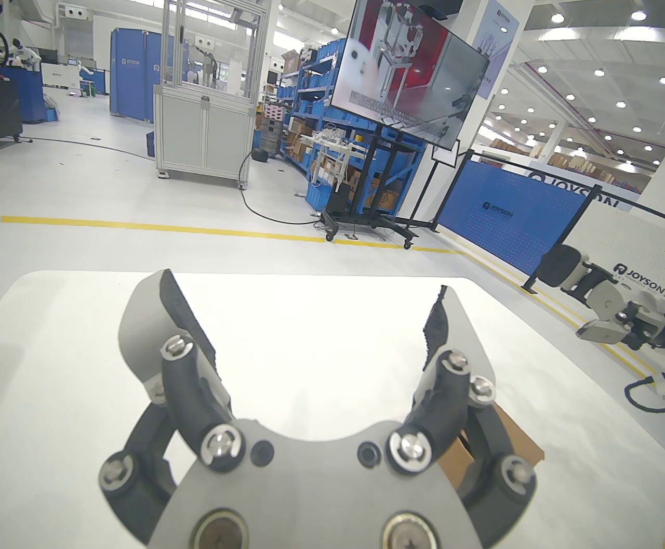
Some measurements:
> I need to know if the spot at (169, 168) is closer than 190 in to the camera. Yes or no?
Yes.
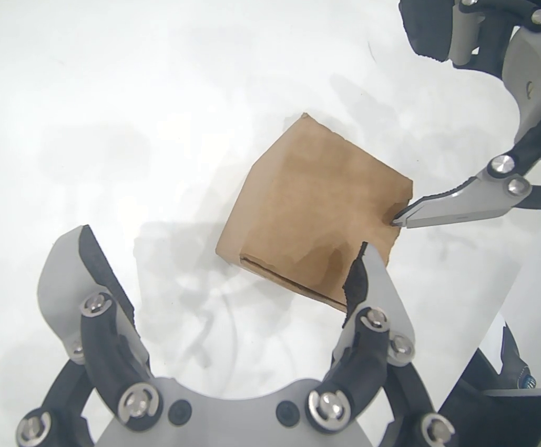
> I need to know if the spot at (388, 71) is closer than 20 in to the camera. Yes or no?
Yes.
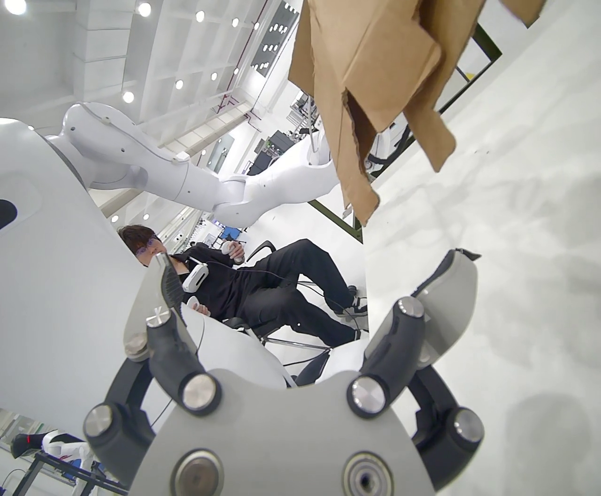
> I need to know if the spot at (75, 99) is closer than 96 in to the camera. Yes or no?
No.
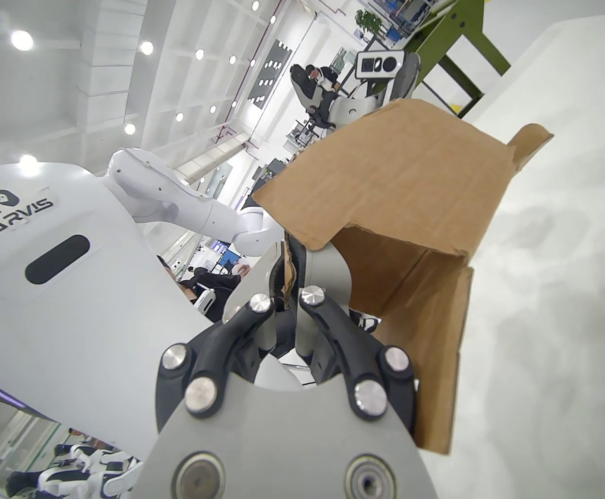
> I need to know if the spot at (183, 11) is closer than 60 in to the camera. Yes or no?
No.
